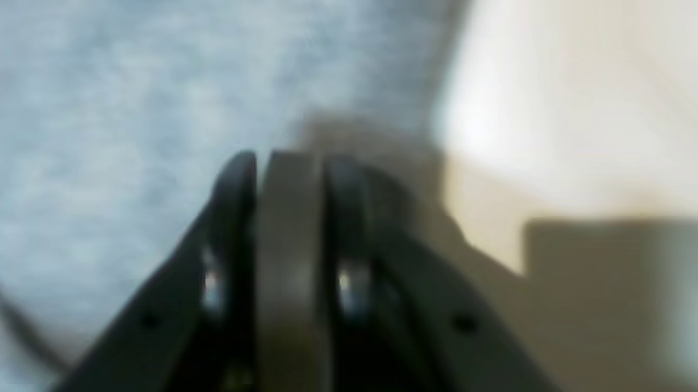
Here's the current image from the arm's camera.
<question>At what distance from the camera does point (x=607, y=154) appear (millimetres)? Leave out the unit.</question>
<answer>121</answer>
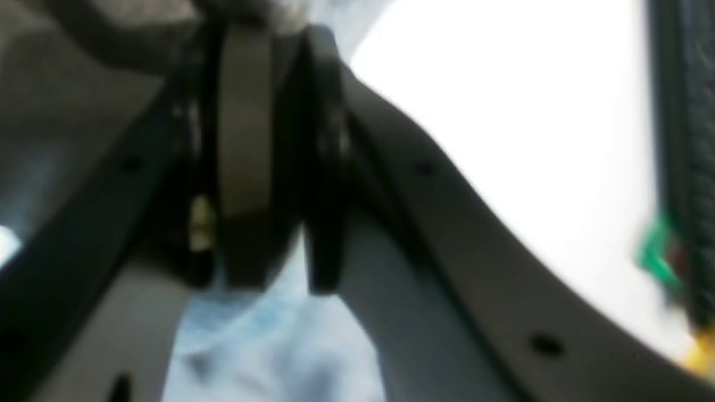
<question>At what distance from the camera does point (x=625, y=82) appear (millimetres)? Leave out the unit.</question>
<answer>413</answer>
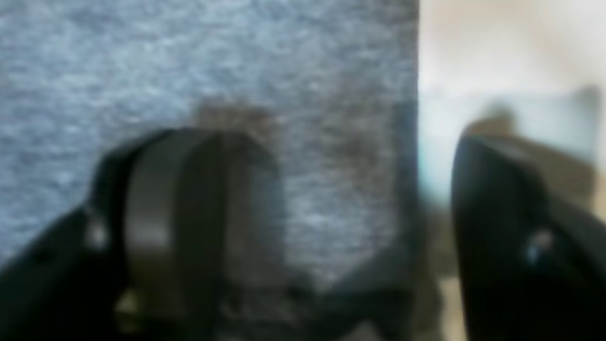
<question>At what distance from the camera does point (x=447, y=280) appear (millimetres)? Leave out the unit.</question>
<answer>120</answer>
